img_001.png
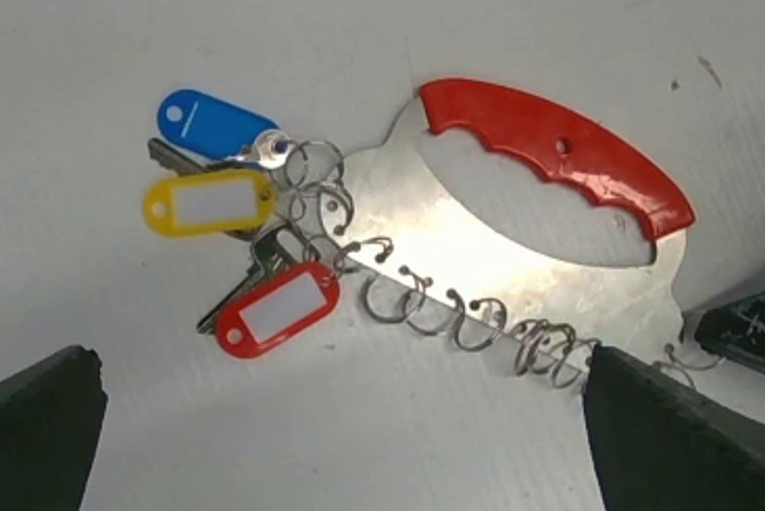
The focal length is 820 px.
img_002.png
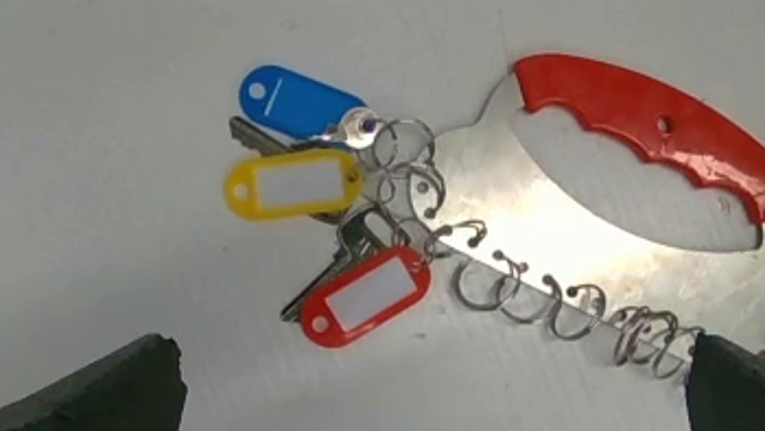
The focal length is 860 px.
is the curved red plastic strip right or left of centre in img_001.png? right
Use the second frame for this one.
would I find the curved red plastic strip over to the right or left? right
